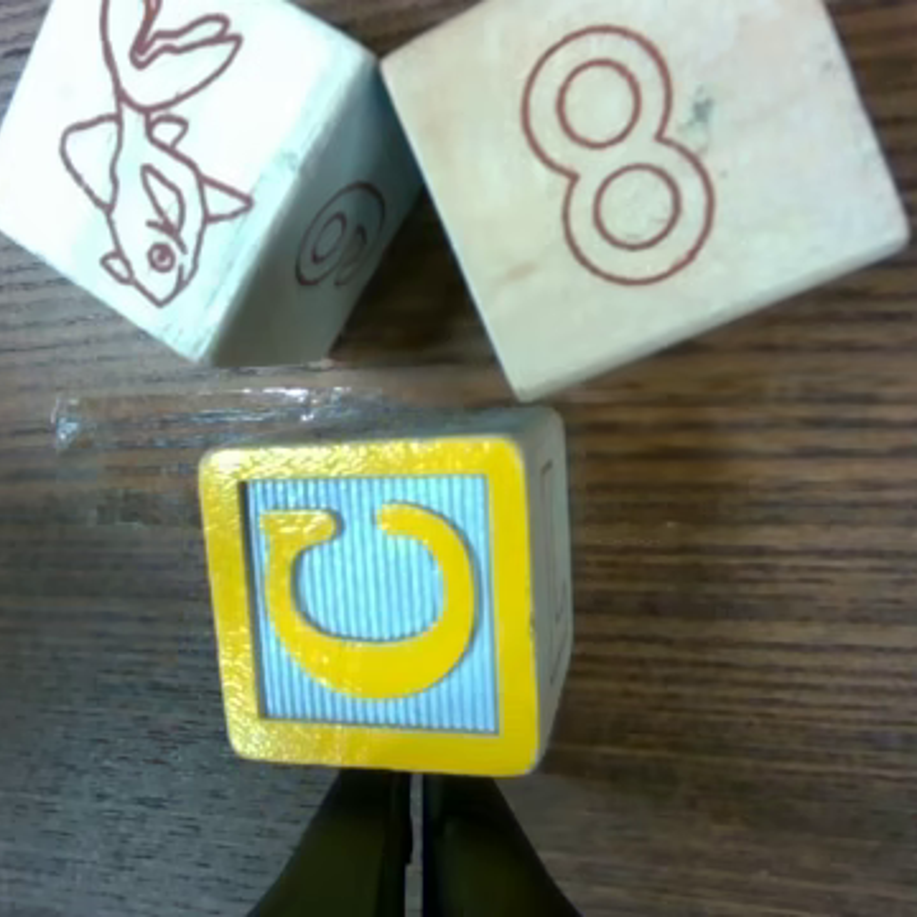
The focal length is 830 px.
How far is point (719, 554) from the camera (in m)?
0.092
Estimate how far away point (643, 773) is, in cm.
9.7
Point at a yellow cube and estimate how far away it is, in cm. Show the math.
Position in the image: (385, 536)
Edges: (380, 435), (404, 771)
Size in the image = √((404 - 380)² + (771 - 435)²) = 337 px
Actual size ≈ 2.9 cm
Depth = focal length · actual size / size in the image = 830 · 2.9 / 337 = 7.1 cm
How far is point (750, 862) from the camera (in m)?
0.095
